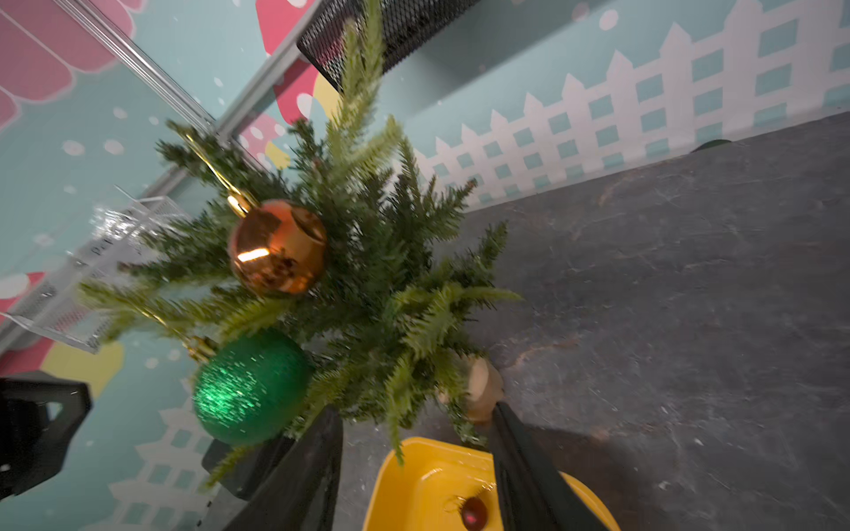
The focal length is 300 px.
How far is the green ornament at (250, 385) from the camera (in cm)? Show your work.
Physical size ≈ 5.2 cm
Edges: (217, 351), (287, 424)
Apparent size = √((287 − 217)² + (424 − 351)²) = 101 px
Distance from the camera = focal length × physical size ÷ apparent size = 300 × 5.2 ÷ 101 = 15.4 cm
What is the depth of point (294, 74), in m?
0.595
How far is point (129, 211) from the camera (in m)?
0.565
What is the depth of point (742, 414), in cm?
25.8
